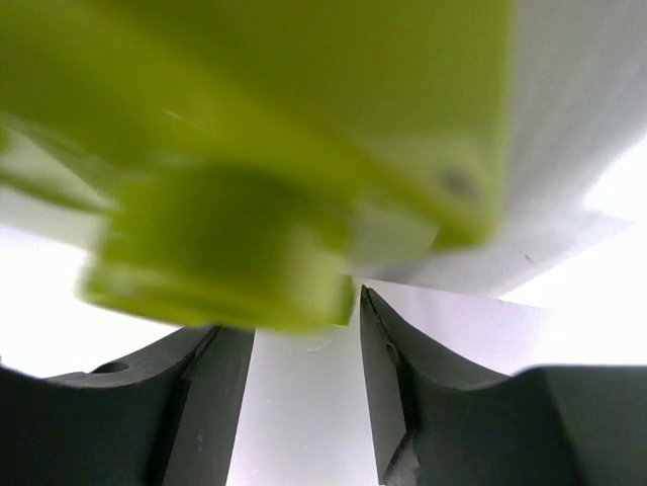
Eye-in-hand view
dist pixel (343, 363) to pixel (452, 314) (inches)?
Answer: around 1.7 in
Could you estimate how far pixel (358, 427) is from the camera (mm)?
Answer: around 141 mm
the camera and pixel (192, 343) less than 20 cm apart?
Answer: yes
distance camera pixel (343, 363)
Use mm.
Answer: around 148 mm
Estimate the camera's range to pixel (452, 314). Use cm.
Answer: around 14.2 cm
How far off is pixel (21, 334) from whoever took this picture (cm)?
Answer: around 17.6 cm
